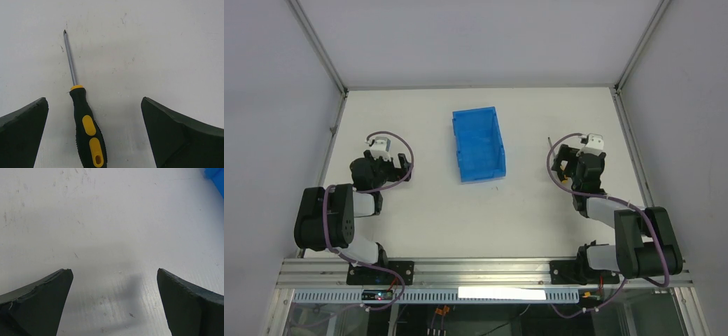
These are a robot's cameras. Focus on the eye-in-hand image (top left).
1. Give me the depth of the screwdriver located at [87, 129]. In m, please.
0.175 m
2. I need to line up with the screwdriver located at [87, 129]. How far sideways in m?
left: 0.009 m
